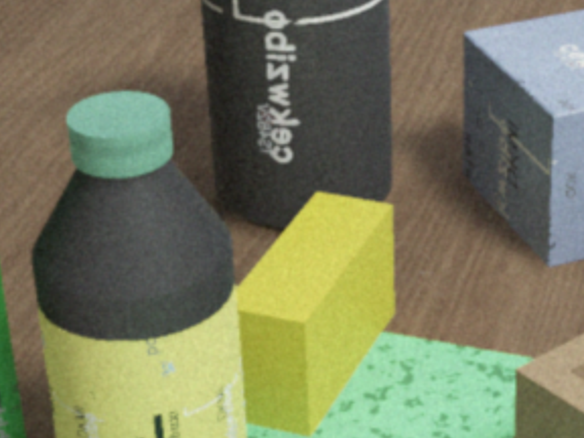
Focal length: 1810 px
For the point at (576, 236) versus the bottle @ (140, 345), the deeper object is the point at (576, 236).
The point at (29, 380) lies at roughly 67.8cm from the camera.
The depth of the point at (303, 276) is 64.0cm.
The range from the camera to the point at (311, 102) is 72.7cm.
